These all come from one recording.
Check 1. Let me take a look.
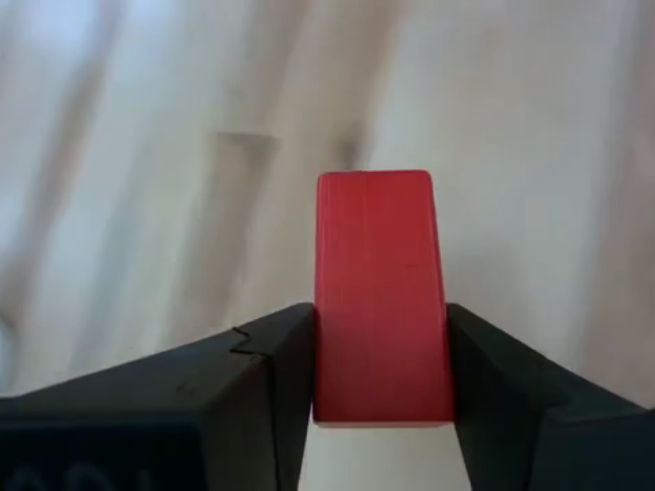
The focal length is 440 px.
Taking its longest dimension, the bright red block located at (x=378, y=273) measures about 6 centimetres.
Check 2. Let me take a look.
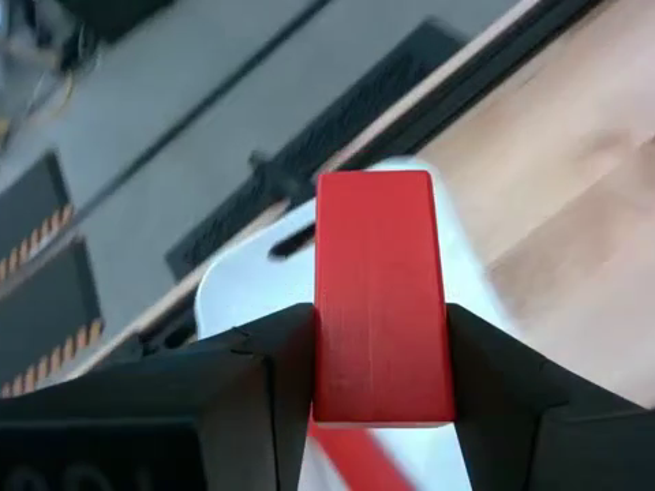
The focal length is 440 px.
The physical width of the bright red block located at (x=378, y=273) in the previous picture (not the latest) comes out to 3 centimetres.
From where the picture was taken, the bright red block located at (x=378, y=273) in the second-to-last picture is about 10 centimetres away.
